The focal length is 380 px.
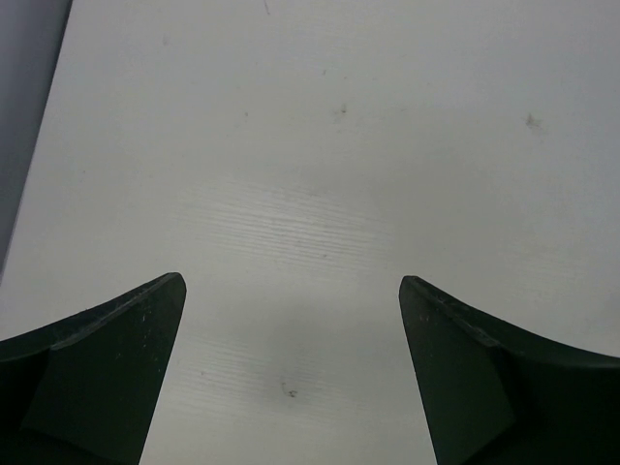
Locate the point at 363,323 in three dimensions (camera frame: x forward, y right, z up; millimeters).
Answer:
(352, 54, -78)

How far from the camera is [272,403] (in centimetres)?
34.2

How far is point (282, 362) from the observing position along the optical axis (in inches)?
13.63

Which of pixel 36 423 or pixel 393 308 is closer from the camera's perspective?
pixel 36 423

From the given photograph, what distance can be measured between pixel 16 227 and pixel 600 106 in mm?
586

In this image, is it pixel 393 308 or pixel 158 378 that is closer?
pixel 158 378

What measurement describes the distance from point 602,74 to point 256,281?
410 mm

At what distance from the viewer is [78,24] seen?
0.374 meters

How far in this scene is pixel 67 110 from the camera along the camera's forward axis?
0.365 meters

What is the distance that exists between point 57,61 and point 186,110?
14.0cm

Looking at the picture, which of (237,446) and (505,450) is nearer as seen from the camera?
(505,450)

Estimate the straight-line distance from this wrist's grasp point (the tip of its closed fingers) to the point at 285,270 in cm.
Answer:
20.6

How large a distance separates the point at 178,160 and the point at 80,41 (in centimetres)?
15.9

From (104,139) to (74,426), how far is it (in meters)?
0.346

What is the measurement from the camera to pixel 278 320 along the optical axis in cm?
35.0

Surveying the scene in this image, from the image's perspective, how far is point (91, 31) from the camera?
374 mm

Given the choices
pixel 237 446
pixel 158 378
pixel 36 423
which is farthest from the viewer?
pixel 237 446

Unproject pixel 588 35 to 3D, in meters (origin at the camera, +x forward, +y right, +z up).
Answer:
(0.389, 0.293, 0.211)

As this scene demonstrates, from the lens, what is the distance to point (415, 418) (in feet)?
1.132

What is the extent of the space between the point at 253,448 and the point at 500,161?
359mm

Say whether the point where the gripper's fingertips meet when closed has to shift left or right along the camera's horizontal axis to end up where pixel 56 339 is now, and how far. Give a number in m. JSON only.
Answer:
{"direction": "left", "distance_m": 0.049}

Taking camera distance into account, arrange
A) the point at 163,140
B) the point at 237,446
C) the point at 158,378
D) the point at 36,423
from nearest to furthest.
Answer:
the point at 36,423
the point at 158,378
the point at 237,446
the point at 163,140

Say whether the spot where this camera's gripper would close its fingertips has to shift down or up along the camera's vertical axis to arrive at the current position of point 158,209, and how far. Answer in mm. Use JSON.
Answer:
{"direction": "up", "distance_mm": 44}

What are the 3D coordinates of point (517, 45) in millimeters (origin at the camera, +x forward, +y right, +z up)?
(385, 218, 200)

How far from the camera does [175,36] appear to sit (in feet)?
1.233

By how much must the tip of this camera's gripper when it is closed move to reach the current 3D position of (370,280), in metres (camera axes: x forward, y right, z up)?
(0.207, 0.066, -0.022)

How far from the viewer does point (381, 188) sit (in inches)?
14.40
